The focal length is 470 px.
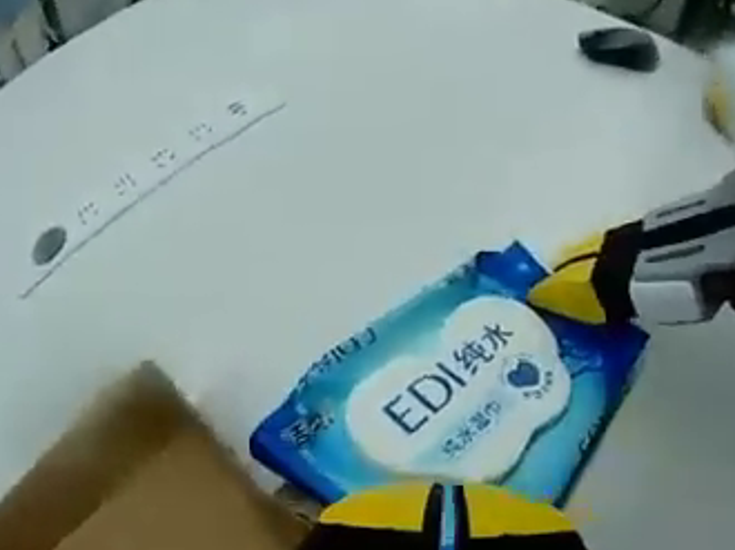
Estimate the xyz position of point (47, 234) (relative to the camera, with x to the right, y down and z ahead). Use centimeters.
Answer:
(-28.9, -3.3, 34.7)

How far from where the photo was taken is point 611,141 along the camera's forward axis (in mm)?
347

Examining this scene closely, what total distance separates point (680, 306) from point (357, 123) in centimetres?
29.6

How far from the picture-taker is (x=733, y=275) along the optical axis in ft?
0.462

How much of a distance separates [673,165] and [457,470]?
318 mm

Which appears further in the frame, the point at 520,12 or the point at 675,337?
the point at 520,12

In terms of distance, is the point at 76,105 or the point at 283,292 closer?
the point at 283,292

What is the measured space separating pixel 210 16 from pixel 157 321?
0.515 meters

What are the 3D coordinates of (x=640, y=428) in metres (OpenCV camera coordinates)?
(0.142, 0.084, 0.209)

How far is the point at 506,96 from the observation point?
15.47 inches

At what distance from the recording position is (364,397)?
201 mm

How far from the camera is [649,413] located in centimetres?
21.4

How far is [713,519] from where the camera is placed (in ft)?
0.559

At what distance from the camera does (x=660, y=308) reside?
0.548 ft

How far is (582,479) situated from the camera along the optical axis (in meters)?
0.200

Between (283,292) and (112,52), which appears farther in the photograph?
(112,52)

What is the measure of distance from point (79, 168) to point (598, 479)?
498 millimetres

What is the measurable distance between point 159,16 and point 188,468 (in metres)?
0.708

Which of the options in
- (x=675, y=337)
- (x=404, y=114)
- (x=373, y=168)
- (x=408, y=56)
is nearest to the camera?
(x=675, y=337)

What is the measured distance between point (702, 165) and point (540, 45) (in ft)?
0.765

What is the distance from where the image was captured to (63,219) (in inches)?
14.02

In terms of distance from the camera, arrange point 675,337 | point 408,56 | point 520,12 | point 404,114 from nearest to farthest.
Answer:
point 675,337
point 404,114
point 408,56
point 520,12

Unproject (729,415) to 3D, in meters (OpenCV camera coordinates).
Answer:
(0.204, 0.085, 0.202)
